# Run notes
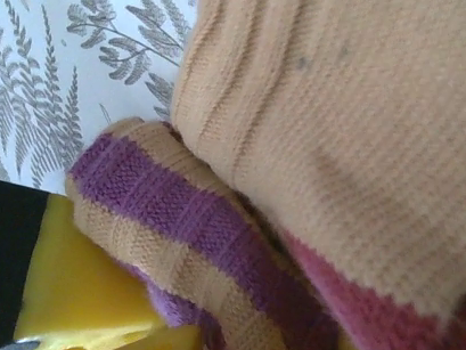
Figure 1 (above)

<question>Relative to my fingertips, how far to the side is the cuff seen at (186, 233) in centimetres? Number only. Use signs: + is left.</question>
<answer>1.9</answer>
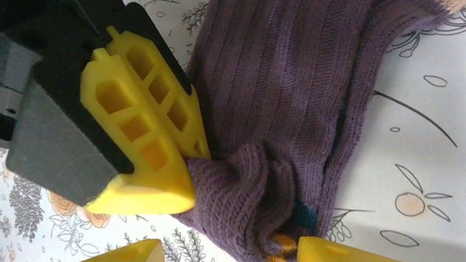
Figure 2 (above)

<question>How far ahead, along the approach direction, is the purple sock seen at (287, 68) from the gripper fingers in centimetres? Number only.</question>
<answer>4.6</answer>
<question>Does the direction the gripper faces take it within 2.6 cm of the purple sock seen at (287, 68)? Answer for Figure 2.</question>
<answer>no</answer>
